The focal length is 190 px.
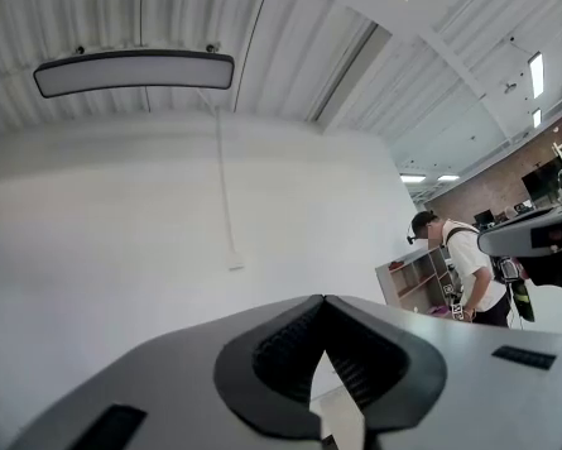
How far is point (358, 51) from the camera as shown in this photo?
1022 millimetres

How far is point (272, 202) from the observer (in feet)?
4.254

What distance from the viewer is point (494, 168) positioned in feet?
9.893

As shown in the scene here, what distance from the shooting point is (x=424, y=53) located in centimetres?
96.0

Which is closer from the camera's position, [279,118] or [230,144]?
[230,144]

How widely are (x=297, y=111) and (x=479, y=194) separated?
5712mm

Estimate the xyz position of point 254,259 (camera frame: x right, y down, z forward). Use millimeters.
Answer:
(-158, 204, 1144)

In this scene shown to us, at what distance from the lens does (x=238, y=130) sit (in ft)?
4.665

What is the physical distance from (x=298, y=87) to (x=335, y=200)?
99.7 centimetres

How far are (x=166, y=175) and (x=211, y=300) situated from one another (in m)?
0.806

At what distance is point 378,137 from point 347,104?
956 mm

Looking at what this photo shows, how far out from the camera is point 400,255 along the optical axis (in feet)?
4.786

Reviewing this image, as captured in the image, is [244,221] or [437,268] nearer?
[244,221]

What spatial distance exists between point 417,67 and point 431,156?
234.9 centimetres

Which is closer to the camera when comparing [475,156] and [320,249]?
[320,249]

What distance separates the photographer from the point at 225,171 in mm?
1280

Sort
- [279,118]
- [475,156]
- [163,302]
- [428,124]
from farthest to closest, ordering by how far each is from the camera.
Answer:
[475,156], [428,124], [279,118], [163,302]

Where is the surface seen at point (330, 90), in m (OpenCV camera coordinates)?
(0.388, -1.183, 1.387)

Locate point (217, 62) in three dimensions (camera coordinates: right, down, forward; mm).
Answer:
(-360, -793, 769)

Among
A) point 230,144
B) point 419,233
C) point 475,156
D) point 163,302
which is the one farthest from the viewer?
point 475,156

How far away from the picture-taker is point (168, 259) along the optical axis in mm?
1017

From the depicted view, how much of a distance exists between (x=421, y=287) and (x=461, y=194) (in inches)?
196.38

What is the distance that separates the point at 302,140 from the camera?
1.580 m
